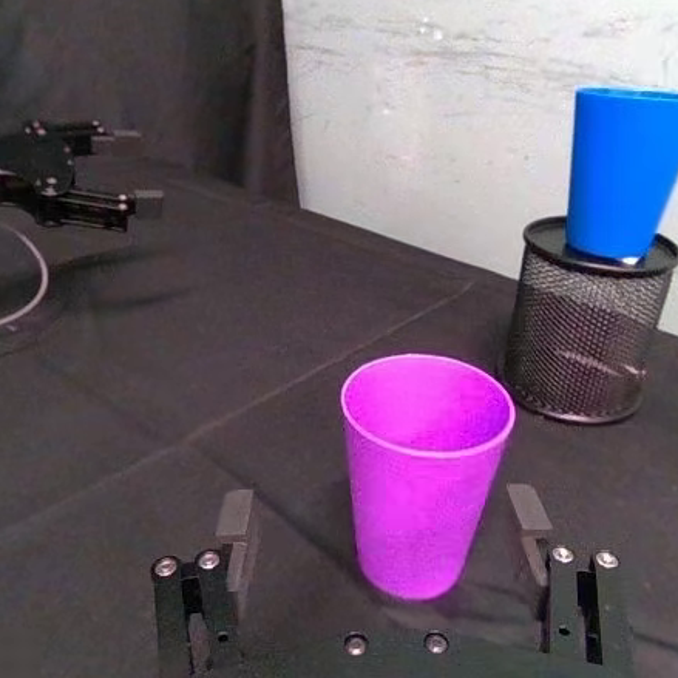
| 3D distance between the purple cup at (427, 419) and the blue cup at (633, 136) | 6.7 inches |
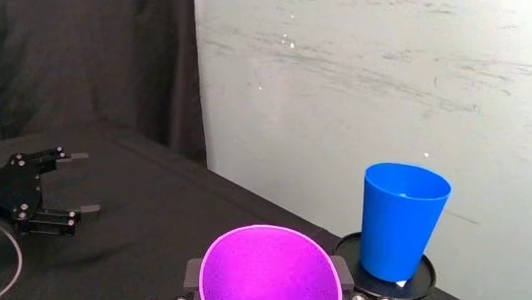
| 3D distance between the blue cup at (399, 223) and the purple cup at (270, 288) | 6.1 inches |
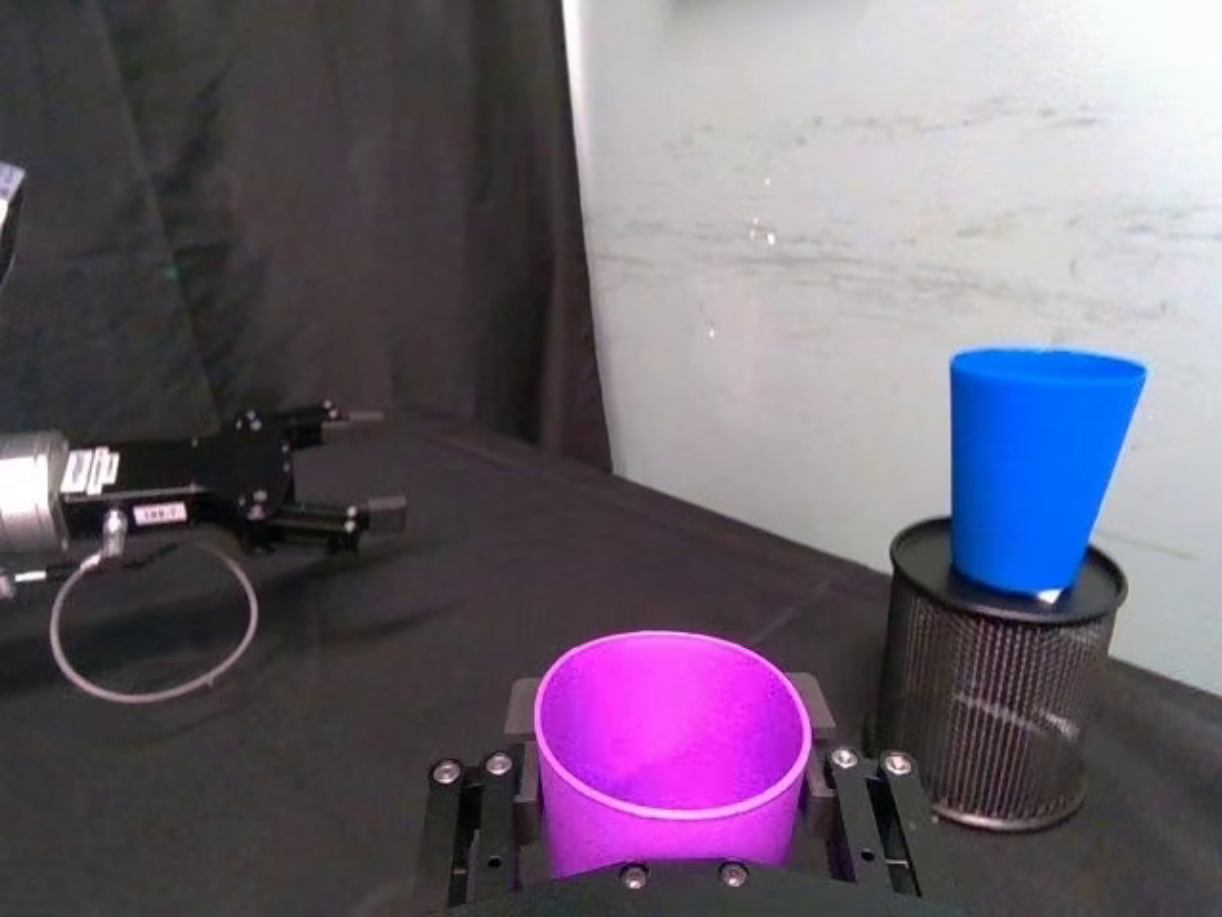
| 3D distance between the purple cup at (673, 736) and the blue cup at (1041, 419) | 6.7 inches |
